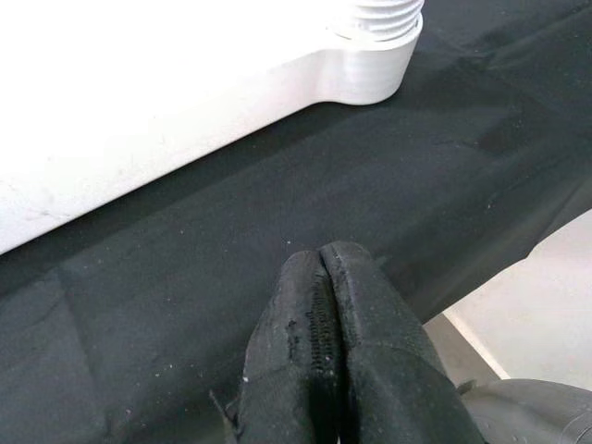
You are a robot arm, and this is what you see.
The estimated depth of pixel (287, 302) from the camera is 0.07 m.
Of pixel (370, 262) and pixel (302, 42), the lower depth value goes to pixel (370, 262).
Pixel (438, 367) and pixel (374, 63) sit about 0.21 m from each other.
The distance from the camera to pixel (343, 245) is 0.09 m.
Of pixel (374, 63) and pixel (438, 367), the one farther from the camera is pixel (374, 63).
Looking through the camera, pixel (114, 257) is about 0.20 m away.
Straight-line distance, pixel (343, 245) to pixel (287, 302): 0.03 m.
